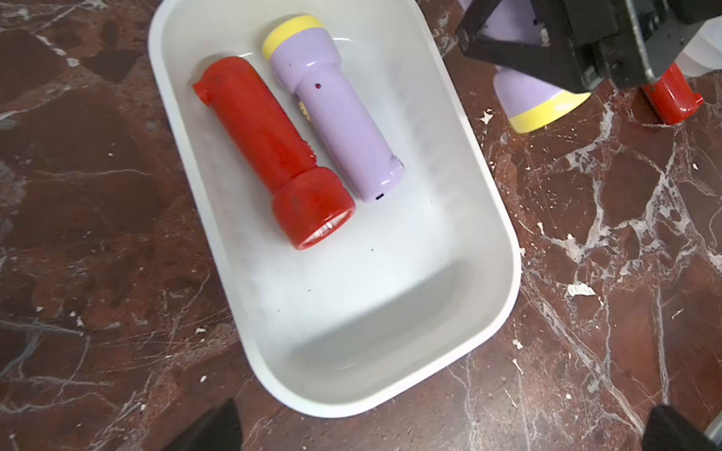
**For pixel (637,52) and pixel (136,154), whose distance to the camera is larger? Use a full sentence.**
Measured from the camera, the farther of pixel (637,52) and pixel (136,154) is pixel (136,154).

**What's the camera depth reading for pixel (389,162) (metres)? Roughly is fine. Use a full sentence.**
The distance between the lens and pixel (389,162) is 0.28 m.

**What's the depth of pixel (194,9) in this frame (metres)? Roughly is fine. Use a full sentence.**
The distance from the camera to pixel (194,9) comes out to 0.26 m.

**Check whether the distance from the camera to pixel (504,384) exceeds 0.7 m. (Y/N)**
N

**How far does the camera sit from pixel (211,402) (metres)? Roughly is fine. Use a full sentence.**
Relative to the camera, pixel (211,402) sits at a depth of 0.27 m.

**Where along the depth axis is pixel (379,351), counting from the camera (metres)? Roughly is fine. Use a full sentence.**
The estimated depth of pixel (379,351) from the camera is 0.29 m.

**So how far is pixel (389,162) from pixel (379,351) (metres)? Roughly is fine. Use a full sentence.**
The estimated distance from pixel (379,351) to pixel (389,162) is 0.12 m.

